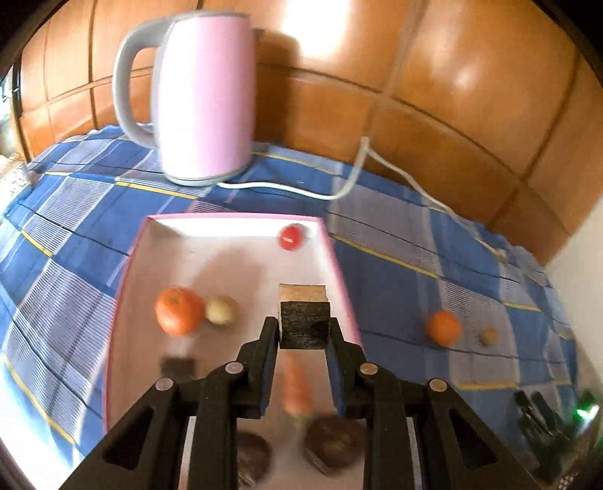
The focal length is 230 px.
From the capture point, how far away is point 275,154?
370 millimetres

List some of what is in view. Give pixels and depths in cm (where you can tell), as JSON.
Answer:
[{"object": "white cord", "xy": [299, 192]}, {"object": "pink kettle", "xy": [205, 98], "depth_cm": 20.1}, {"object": "blue checked cloth", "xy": [396, 241], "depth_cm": 30.6}, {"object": "carrot", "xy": [298, 388], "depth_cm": 14.6}, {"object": "pink tray", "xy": [128, 271], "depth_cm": 16.2}, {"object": "orange fruit", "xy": [178, 310], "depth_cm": 14.7}]

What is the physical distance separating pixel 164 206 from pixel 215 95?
0.152 meters

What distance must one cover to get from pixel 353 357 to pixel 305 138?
1.400ft

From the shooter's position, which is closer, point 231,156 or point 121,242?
point 121,242

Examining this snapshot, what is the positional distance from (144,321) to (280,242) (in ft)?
0.505

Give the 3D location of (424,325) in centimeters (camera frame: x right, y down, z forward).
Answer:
(14.4, 7.2, 23.2)

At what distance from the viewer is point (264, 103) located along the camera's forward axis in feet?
1.181

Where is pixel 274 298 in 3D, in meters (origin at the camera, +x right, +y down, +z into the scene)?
(-0.022, 0.032, 0.207)

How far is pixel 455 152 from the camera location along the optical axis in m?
0.349

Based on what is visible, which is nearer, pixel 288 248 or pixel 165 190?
pixel 288 248

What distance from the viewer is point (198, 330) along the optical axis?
0.565ft

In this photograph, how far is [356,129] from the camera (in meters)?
0.374

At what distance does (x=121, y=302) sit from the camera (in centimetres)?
14.6

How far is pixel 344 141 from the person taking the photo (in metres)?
0.396

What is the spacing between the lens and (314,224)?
0.242 metres

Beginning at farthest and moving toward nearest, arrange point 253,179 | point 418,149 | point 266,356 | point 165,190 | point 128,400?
point 418,149 > point 253,179 > point 165,190 > point 128,400 > point 266,356

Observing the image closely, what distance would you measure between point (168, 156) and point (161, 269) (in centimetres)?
16.2
